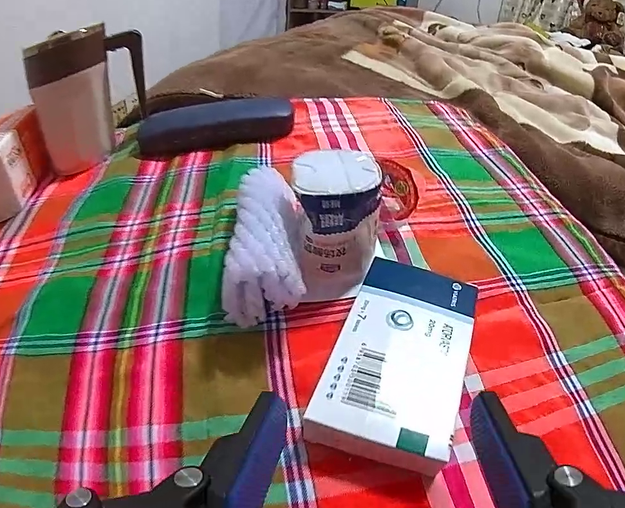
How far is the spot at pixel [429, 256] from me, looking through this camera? 9.0 in.
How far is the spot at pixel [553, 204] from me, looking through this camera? 10.7 in.
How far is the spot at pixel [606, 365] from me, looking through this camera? 6.3 in.
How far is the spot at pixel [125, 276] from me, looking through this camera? 8.7 in.
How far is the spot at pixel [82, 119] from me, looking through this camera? 12.2 in.
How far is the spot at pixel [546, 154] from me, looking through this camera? 16.9 in.
